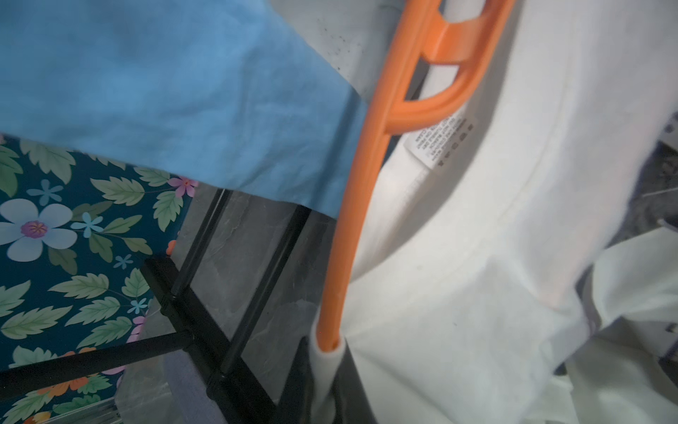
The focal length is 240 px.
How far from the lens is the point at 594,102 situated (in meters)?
0.093

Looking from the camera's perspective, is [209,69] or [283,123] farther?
[283,123]

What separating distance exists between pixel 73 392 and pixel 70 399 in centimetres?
1.2

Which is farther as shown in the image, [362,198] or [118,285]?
[118,285]

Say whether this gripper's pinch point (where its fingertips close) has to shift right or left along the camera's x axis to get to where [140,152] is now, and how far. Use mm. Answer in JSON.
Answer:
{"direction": "left", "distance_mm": 64}

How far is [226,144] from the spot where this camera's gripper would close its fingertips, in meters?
0.090

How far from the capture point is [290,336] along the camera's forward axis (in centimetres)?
30.4

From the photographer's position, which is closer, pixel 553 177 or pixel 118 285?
pixel 553 177

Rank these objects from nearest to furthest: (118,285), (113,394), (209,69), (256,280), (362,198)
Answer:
(362,198)
(209,69)
(256,280)
(118,285)
(113,394)

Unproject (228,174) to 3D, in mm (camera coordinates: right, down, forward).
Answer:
(-45, -17, 108)

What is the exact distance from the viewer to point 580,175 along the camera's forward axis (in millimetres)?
100

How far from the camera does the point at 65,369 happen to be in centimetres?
22.5

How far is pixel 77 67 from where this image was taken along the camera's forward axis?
6.4cm

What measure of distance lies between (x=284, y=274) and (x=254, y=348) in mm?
103

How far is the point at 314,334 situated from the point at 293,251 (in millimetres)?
257

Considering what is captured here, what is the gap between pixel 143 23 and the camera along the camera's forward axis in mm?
69

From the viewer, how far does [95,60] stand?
6.6cm

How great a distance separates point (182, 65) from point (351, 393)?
107mm

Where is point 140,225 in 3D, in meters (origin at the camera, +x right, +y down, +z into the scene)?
(-0.342, 0.020, 0.434)

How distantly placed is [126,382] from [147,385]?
0.078 m

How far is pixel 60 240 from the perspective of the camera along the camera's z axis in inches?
14.07

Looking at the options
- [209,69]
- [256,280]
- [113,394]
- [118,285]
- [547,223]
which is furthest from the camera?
[113,394]

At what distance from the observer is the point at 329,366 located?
0.229 feet

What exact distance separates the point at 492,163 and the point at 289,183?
10.2 cm

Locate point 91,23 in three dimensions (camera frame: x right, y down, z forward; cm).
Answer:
(-6.2, -4.7, 6.2)

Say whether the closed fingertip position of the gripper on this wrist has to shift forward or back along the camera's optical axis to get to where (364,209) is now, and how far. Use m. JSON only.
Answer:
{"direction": "back", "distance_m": 0.035}

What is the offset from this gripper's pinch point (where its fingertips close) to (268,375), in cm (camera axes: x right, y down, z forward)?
(-7.6, 14.6, 21.3)
